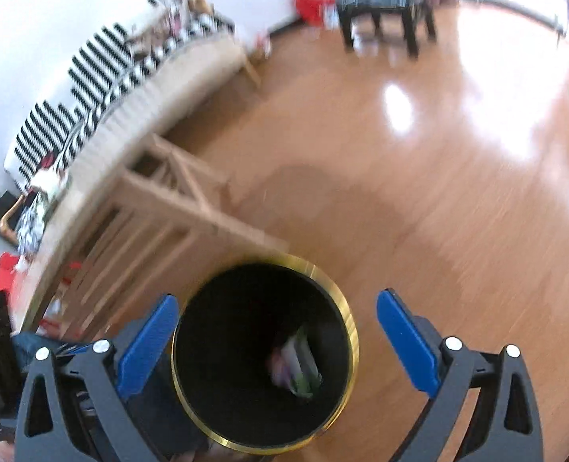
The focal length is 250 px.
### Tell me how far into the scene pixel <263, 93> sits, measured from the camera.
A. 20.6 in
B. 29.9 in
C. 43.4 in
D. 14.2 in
C

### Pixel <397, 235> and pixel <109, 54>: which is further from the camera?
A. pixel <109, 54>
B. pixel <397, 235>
A

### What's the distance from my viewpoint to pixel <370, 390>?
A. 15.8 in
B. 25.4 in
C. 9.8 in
A

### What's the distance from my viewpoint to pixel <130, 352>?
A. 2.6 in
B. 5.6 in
A

